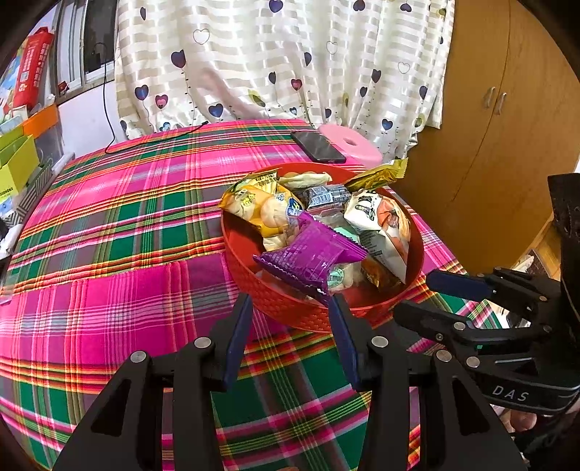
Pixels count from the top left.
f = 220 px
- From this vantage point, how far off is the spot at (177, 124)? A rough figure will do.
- 54cm
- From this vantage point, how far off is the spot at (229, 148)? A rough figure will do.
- 43cm
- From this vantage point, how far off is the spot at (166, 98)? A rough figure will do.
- 51cm
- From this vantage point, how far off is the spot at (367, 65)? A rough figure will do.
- 57cm
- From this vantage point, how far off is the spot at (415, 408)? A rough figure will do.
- 14cm
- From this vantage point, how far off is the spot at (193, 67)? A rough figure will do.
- 44cm
